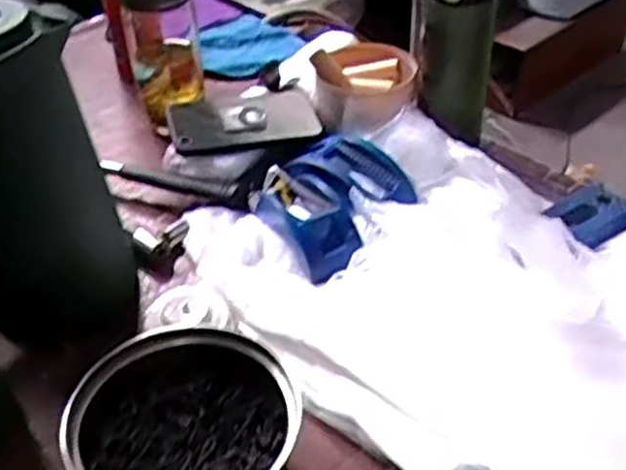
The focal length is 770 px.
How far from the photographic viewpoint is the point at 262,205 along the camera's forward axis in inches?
28.11

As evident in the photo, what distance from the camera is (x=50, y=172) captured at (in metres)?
0.59

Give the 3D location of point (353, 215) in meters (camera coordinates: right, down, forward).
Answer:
(0.037, -0.018, 0.701)

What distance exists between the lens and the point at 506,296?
603 millimetres

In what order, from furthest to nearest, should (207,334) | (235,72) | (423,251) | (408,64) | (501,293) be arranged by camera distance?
(235,72) → (408,64) → (423,251) → (501,293) → (207,334)

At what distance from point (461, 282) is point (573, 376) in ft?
0.37

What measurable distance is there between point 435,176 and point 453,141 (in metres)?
0.04

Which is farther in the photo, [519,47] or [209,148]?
[519,47]

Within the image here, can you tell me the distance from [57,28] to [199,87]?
33.2cm

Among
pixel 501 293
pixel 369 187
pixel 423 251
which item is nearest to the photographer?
pixel 501 293

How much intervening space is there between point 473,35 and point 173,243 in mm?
344

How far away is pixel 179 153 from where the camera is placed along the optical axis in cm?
77.4

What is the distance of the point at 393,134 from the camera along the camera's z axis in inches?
29.97

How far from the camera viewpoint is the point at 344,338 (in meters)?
0.58

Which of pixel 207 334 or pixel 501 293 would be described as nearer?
pixel 207 334

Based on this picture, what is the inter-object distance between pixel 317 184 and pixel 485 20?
22.0 cm

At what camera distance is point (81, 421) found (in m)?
0.49

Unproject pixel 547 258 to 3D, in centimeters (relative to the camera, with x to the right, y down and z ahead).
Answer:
(18.4, 1.8, 60.9)

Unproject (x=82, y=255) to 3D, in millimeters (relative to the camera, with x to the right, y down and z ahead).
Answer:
(-188, 17, 618)

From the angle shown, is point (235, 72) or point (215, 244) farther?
point (235, 72)

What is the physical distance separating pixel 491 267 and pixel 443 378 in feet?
0.38

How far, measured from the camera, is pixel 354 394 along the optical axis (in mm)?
541

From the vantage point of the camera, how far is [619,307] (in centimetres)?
59.2
